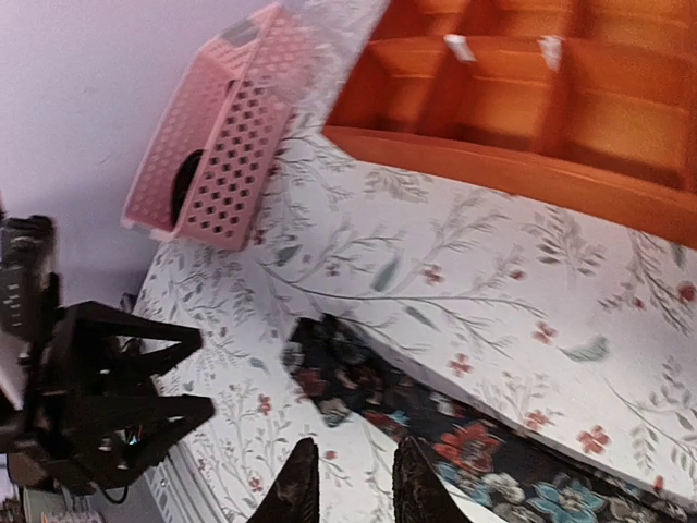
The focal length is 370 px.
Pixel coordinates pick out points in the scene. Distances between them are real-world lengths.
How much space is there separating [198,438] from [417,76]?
42.1 cm

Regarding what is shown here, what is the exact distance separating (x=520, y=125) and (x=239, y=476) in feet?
1.24

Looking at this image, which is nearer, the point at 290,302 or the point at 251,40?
the point at 290,302

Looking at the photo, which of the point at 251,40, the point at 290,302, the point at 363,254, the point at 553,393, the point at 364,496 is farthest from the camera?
the point at 251,40

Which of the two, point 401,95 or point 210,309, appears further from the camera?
point 210,309

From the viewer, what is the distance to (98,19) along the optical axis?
1.195 ft

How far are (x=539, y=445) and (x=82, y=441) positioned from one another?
0.23m

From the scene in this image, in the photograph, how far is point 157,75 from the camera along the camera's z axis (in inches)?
18.40

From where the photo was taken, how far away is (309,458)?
0.261ft

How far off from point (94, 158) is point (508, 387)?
59.5 centimetres

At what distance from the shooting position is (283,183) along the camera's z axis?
1.212ft

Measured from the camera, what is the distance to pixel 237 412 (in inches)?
12.63

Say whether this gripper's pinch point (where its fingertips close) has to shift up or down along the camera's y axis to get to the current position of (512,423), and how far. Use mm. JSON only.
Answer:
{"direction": "down", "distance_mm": 41}

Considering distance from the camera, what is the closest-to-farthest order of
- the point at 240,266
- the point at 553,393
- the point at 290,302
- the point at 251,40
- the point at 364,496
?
1. the point at 553,393
2. the point at 364,496
3. the point at 290,302
4. the point at 240,266
5. the point at 251,40

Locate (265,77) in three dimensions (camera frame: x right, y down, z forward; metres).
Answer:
(-0.090, -0.191, 0.354)

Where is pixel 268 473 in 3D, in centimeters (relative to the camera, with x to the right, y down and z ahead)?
(-7.1, 18.5, 27.9)

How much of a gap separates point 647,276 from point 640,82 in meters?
0.12

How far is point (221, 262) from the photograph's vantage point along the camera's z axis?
0.40 metres

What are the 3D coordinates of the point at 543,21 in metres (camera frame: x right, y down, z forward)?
(0.157, -0.192, 0.230)

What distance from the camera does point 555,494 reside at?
14.4 cm

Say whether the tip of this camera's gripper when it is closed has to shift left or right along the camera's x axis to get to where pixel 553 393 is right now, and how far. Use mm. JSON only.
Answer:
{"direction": "right", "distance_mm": 111}

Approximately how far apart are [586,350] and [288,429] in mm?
228

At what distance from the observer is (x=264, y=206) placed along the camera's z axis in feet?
1.24

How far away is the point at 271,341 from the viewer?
318 mm

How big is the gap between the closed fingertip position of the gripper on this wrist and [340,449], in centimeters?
17.5

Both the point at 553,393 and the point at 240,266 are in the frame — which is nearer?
the point at 553,393

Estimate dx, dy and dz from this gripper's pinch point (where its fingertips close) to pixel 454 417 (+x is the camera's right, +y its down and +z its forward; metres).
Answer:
(0.058, 0.038, 0.099)
